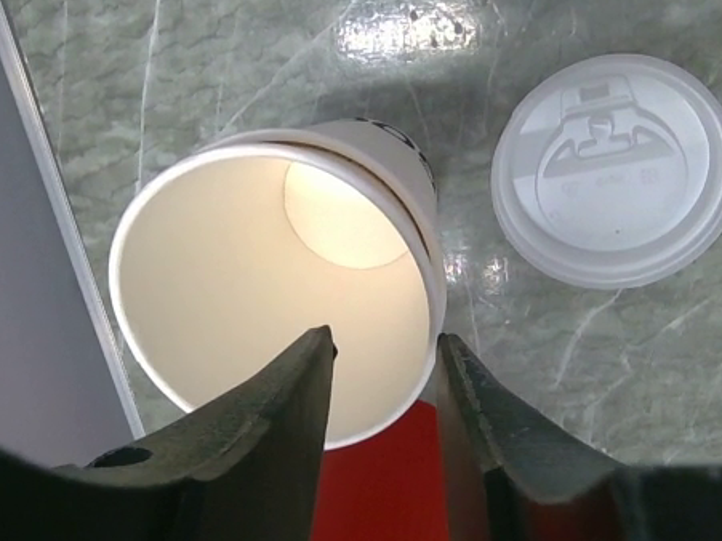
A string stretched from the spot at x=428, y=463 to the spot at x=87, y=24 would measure 0.245 m.
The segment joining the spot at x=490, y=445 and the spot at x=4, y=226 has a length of 0.311 m.
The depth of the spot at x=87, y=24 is 0.279 m.
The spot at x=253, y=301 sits 0.219 m from the camera.
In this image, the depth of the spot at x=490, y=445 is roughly 0.080 m.
